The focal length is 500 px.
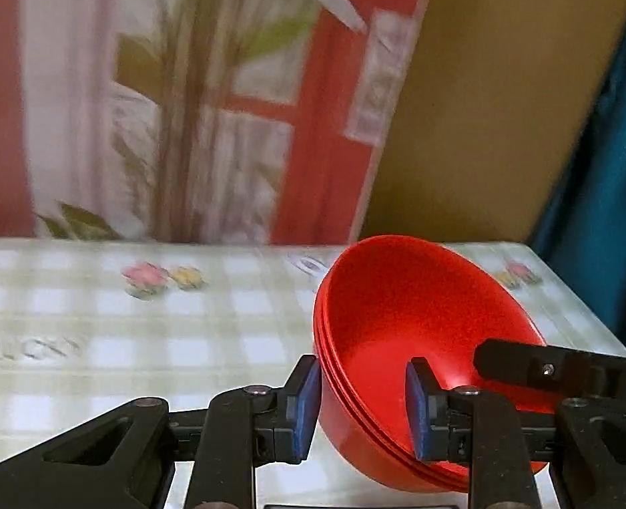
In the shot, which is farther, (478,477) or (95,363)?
(95,363)

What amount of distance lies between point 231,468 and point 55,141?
43.4cm

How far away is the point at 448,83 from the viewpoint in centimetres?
50.0

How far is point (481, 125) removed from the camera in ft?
1.738

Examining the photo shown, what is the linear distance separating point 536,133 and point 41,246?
561 millimetres

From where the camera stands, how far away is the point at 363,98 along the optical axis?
47.0 centimetres

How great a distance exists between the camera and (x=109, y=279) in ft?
1.356

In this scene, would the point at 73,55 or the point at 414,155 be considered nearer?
the point at 73,55

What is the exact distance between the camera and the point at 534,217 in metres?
0.614

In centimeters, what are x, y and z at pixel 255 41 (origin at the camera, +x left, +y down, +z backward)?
(5.5, -18.7, -41.1)

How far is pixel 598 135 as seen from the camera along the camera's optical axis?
1.791 ft

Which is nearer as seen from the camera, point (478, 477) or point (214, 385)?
point (478, 477)

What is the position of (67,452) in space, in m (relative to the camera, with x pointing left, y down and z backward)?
(0.043, 0.034, -0.073)

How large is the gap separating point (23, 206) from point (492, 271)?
0.515 m

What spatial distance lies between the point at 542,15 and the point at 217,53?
0.353 metres

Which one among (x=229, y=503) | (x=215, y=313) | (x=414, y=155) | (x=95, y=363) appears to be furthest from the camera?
(x=414, y=155)

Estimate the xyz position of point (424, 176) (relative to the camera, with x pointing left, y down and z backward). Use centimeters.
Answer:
(-12.8, -9.1, -55.9)

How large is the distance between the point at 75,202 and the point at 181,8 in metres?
0.217

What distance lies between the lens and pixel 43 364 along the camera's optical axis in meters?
0.319

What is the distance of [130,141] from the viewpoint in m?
0.438

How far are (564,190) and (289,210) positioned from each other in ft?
1.208

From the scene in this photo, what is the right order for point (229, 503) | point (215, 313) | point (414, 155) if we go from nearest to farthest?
point (229, 503), point (215, 313), point (414, 155)

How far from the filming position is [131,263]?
44.0cm
